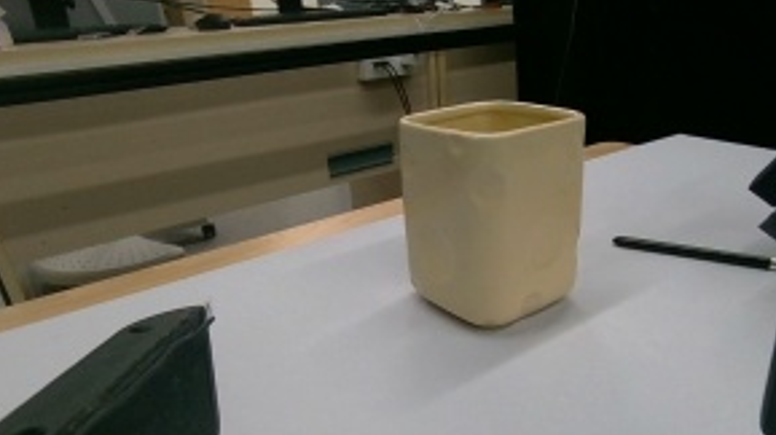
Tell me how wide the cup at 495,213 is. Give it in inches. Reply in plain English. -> The width of the cup at 495,213 is 4 in.
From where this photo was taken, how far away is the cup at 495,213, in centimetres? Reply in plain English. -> From where the picture was taken, the cup at 495,213 is about 29 cm away.
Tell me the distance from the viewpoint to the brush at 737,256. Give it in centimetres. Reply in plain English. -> Along the camera's viewing axis, the brush at 737,256 is 38 cm out.
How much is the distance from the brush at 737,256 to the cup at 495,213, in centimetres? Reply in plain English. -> Going straight from the brush at 737,256 to the cup at 495,213 covers 20 cm.
